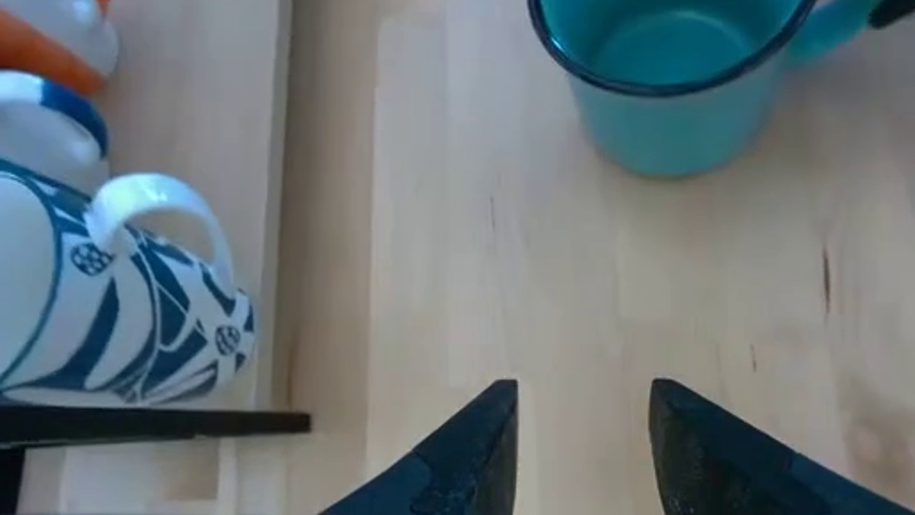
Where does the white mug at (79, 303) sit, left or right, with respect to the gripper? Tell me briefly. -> The white mug at (79, 303) lies to the gripper's left.
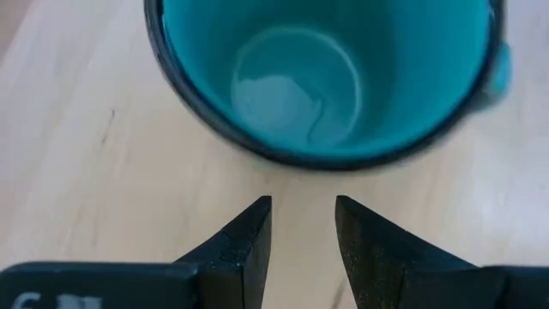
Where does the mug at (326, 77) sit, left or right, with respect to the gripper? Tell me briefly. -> The mug at (326, 77) lies to the gripper's right.
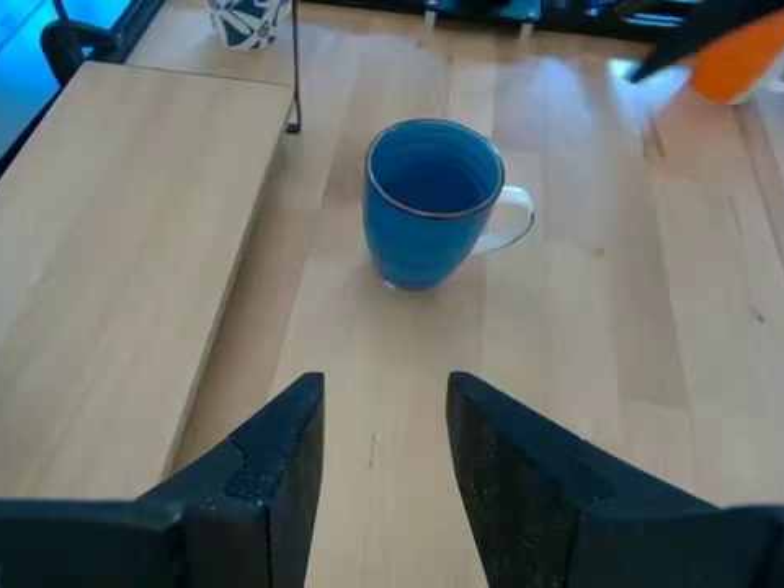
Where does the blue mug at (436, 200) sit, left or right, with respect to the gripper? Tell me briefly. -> The blue mug at (436, 200) lies to the gripper's right.
